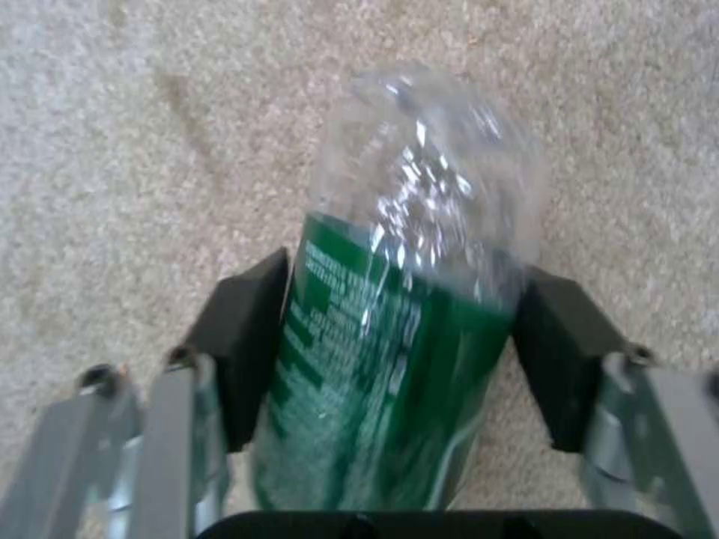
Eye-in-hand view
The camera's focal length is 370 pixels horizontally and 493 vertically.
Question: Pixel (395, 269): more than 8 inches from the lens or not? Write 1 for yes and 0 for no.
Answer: 0

